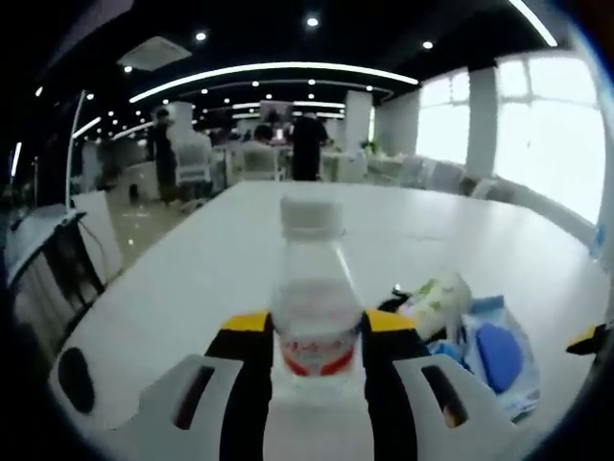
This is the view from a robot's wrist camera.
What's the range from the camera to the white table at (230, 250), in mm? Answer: 386 millimeters
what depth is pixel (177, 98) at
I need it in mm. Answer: 3672 millimeters
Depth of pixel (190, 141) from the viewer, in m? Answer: 2.100 meters
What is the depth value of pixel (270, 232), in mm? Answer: 465 millimeters
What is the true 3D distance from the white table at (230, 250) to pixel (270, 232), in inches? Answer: 4.3 inches
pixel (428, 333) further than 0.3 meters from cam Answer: No
